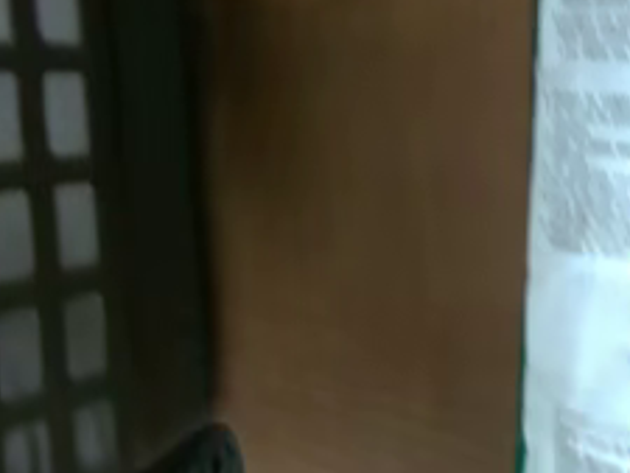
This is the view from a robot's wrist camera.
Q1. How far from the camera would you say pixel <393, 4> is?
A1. 10.6 in.

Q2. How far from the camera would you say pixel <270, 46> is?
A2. 12.4 in.

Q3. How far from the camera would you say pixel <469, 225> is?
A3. 10.2 in.

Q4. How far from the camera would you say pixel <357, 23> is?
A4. 11.1 in.

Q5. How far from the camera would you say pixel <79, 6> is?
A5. 12.4 in.

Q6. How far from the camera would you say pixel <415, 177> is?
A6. 10.7 in.

